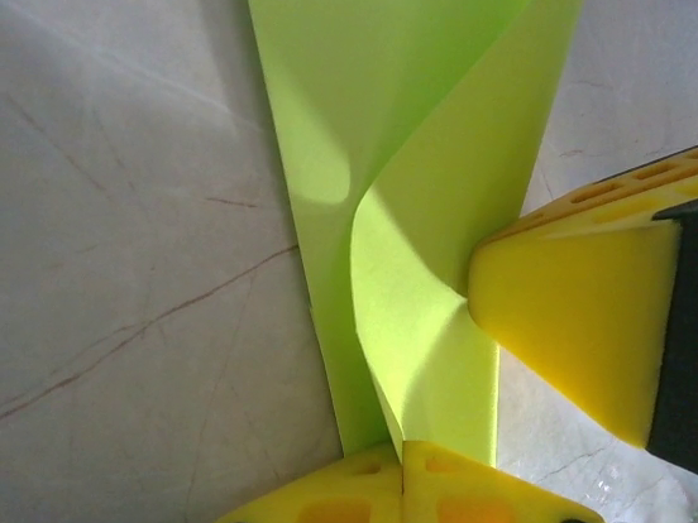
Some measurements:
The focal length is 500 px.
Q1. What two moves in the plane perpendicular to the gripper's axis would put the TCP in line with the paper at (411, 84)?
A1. right 0.2cm; up 6.6cm

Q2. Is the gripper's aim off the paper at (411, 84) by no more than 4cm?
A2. no

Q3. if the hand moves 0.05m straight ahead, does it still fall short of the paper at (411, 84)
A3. no

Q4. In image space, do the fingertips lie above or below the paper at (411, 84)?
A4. below

